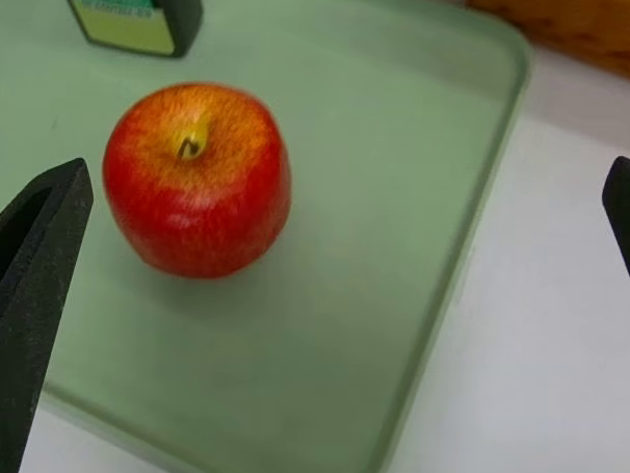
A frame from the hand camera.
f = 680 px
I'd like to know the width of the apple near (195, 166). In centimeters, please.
About 7.2 centimeters across.
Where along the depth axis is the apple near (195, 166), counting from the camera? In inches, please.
About 10.0 inches.
